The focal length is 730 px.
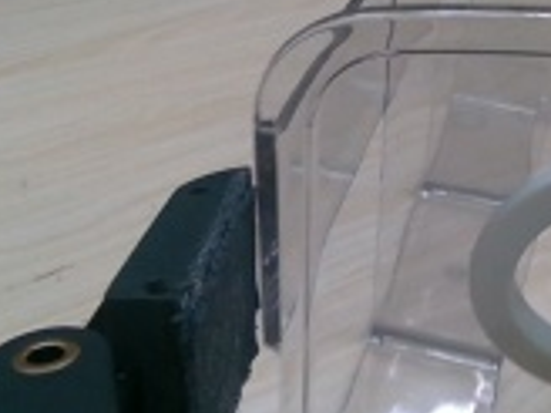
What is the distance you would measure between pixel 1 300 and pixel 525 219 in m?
0.204

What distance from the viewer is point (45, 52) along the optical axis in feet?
1.255

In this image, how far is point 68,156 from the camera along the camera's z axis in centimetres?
31.3

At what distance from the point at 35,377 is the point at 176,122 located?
0.271 m

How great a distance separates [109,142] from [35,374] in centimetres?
26.0

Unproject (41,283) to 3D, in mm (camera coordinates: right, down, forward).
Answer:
(-77, 26, 256)

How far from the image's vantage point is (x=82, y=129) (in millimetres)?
329

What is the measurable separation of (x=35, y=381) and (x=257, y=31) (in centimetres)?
35.4

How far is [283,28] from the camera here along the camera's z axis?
1.332 feet

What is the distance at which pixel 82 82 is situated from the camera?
35.9 centimetres

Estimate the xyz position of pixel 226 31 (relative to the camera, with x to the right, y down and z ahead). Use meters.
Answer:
(-0.026, -0.096, 0.403)

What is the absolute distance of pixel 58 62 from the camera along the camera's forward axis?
0.374 m

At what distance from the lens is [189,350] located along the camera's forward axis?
0.074m

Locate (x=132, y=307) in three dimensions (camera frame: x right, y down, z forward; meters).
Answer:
(-0.014, 0.010, 0.073)

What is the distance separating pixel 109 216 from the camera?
282 millimetres

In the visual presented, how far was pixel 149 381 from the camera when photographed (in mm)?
75
